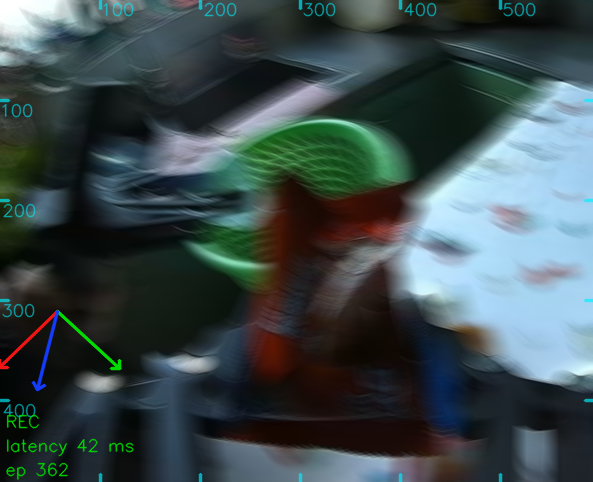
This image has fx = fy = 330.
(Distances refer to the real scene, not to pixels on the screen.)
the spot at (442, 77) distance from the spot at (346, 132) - 45.4 cm
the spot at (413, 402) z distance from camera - 9.0 cm
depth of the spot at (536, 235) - 25.9 cm
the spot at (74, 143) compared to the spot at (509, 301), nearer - the spot at (74, 143)
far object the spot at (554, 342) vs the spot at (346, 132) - the spot at (346, 132)
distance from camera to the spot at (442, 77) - 68.9 cm
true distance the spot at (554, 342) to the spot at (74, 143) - 36.1 cm
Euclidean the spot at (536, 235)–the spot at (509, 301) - 8.2 cm
